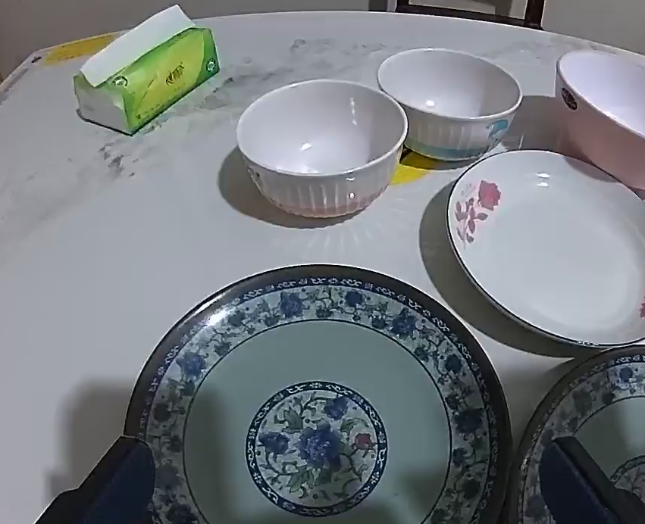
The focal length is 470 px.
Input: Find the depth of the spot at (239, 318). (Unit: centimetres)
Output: 26.5 centimetres
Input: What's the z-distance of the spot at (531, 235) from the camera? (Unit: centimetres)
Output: 30.9 centimetres
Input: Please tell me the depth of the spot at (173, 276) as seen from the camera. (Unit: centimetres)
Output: 30.6 centimetres
